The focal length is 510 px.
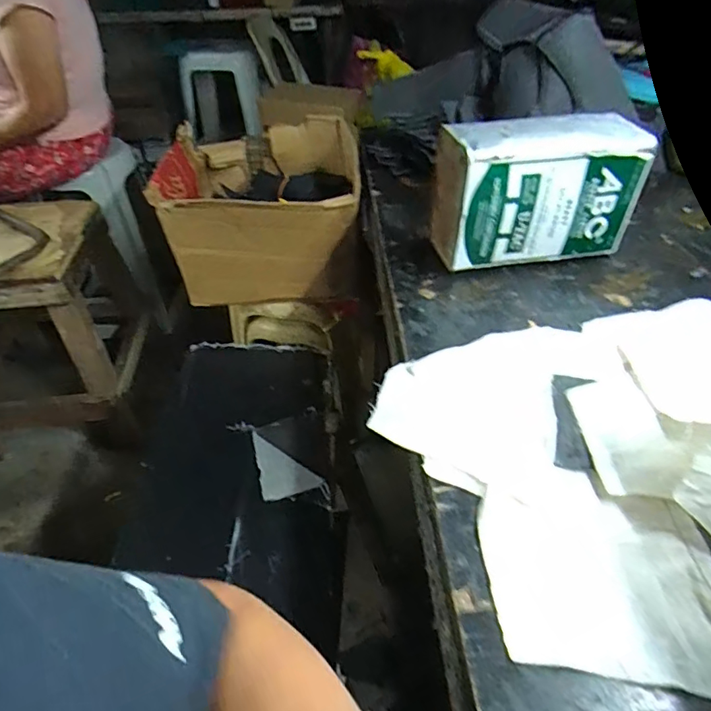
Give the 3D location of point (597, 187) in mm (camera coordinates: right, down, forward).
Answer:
(284, -197, 600)

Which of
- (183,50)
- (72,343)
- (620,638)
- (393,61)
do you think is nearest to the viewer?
(620,638)

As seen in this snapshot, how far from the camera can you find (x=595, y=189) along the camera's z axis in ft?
1.98

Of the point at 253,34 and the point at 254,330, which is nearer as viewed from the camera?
the point at 254,330

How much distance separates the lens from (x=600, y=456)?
1.438 feet

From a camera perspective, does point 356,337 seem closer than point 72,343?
Yes

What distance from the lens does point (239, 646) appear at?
0.25 m

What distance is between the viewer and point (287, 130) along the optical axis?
111.0 cm

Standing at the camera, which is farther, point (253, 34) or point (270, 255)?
point (253, 34)

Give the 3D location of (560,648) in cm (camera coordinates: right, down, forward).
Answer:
(13.8, 19.6, 34.3)

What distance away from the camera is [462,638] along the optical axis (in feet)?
1.15

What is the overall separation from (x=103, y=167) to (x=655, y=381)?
57.60 inches

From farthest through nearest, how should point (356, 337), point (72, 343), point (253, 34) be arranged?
point (253, 34) > point (72, 343) > point (356, 337)

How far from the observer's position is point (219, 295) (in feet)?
3.38

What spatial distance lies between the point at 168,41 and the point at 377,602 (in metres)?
2.40

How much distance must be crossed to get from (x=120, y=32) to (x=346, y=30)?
1.01 meters

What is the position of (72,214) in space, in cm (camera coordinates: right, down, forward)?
(-73.5, -36.5, 132.5)

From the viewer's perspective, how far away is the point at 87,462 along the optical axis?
1.37 meters

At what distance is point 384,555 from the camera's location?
1.14 m

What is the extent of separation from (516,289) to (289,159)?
0.72m

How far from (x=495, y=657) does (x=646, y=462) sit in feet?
0.67

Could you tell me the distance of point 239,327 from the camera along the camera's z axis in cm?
109.9

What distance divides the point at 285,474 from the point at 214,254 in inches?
18.48
